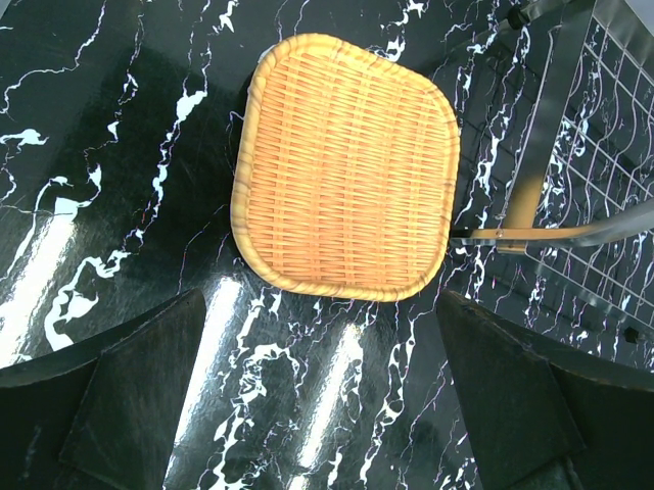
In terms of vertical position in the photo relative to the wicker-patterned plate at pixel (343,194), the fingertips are further down.
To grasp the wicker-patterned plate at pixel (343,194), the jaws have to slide right.
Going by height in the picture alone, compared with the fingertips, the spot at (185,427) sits lower.
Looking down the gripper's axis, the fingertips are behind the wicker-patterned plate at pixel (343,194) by 16.8 cm.
